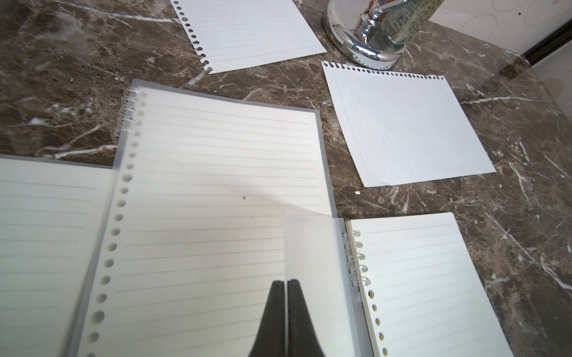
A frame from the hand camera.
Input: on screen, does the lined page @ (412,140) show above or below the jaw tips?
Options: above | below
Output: above
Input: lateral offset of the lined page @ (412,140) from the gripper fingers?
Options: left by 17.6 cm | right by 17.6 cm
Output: right by 17.6 cm
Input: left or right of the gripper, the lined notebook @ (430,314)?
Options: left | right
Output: right
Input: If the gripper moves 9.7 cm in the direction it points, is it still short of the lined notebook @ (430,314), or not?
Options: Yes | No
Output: No
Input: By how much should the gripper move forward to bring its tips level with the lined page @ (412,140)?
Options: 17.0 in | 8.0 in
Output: 8.0 in
